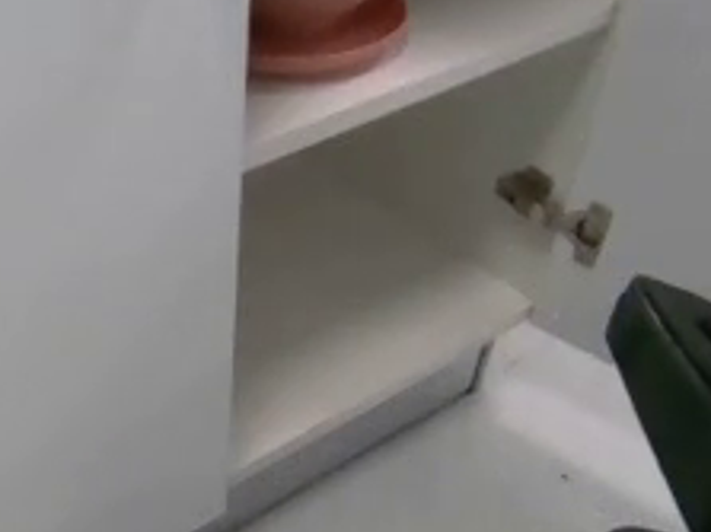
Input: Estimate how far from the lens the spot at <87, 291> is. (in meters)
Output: Approximately 0.547 meters.
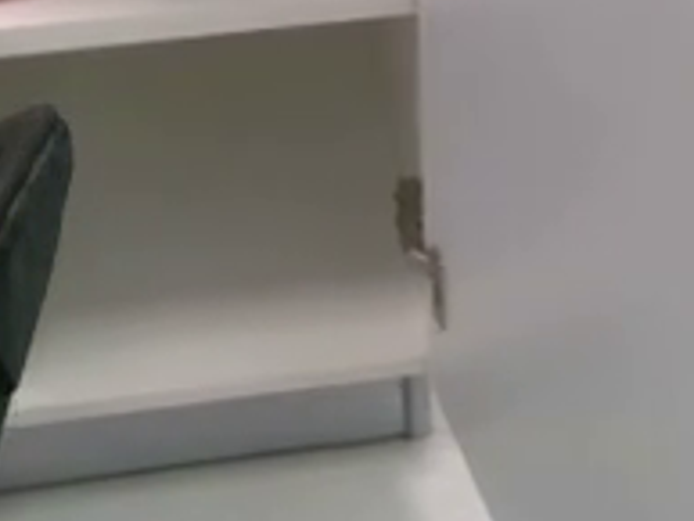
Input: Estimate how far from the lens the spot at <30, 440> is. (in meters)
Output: Approximately 0.860 meters.
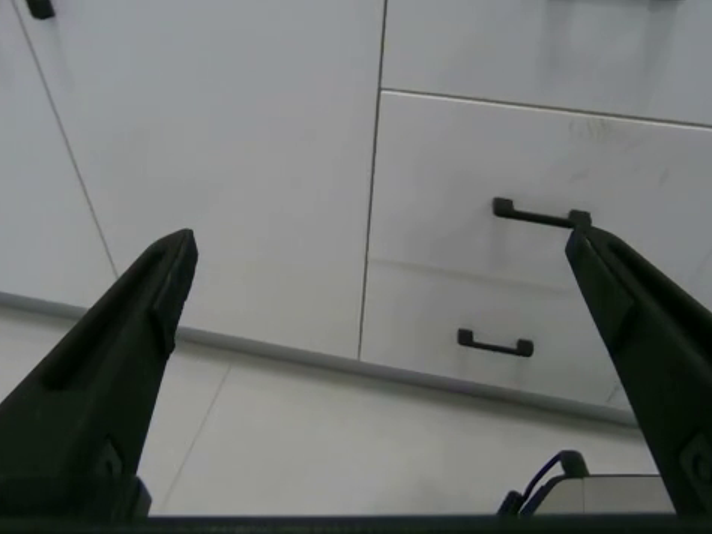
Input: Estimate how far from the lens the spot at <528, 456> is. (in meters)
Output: Approximately 0.748 meters.
